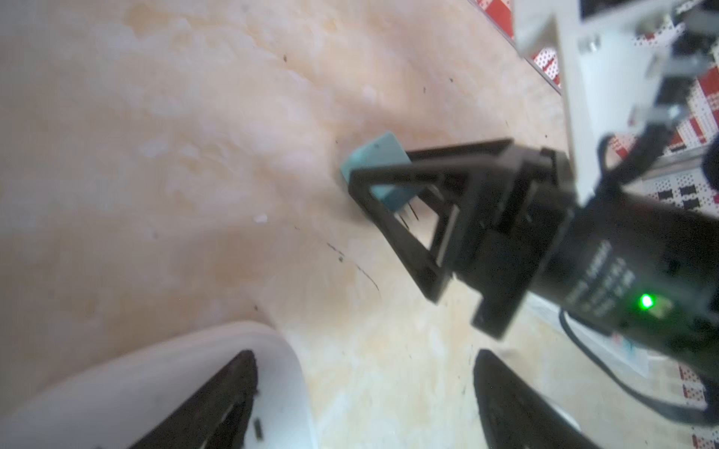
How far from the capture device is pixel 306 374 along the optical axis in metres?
0.139

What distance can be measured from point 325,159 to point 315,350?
111 mm

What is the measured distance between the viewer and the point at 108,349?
0.333 ft

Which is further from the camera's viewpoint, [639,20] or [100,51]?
[100,51]

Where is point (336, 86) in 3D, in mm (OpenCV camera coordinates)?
(-21, -92, 185)

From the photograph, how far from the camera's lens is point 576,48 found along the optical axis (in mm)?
88

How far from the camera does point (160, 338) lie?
110 millimetres

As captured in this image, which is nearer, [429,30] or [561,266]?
[561,266]

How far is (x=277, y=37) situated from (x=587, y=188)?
0.189 m

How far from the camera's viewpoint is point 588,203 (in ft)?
0.337

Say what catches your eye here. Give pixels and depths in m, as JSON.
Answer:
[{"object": "white socket block", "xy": [155, 381], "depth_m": 0.085}]

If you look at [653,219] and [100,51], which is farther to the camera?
[100,51]

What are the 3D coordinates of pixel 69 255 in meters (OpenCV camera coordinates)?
(-0.118, 0.013, 0.101)

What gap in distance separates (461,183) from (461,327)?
5.68 inches

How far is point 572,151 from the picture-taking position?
9.5 cm

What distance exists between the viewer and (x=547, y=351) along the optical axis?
265mm

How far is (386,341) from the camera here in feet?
0.553

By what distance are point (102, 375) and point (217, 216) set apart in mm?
70
